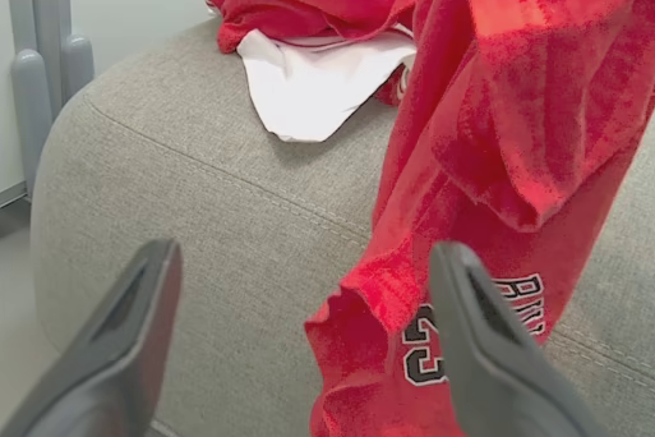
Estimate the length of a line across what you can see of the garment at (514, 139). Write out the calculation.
Real size ≈ 8.6 cm
Edges: (407, 88), (617, 188)
Size in the image = sqrt((617 - 407)^2 + (188 - 88)^2) = 233 px
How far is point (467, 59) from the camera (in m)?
0.208
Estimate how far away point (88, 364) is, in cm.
7.7
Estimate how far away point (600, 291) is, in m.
0.305
